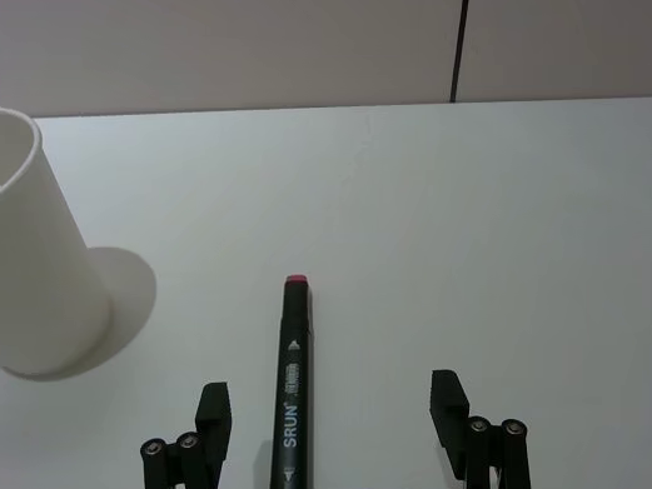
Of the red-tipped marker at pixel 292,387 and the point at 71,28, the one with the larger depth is the point at 71,28.
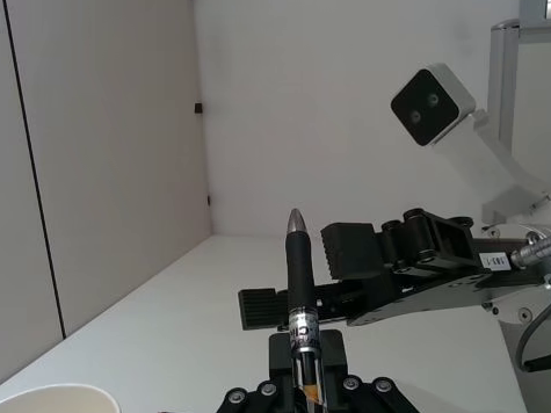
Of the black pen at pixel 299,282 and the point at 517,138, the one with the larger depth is the point at 517,138.
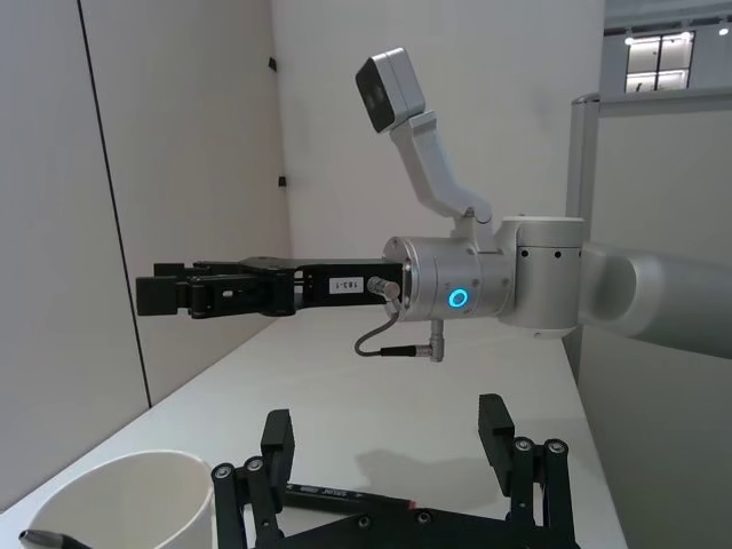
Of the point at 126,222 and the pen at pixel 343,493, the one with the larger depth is the point at 126,222.
